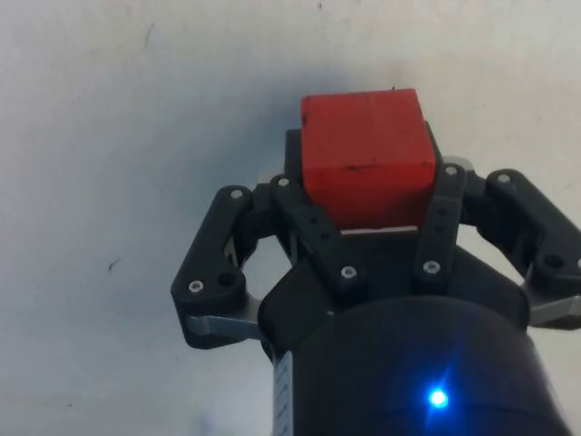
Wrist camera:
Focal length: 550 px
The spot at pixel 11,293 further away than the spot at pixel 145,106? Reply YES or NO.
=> YES
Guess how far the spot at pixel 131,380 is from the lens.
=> 19.3 inches
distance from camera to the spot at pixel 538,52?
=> 11.1 inches
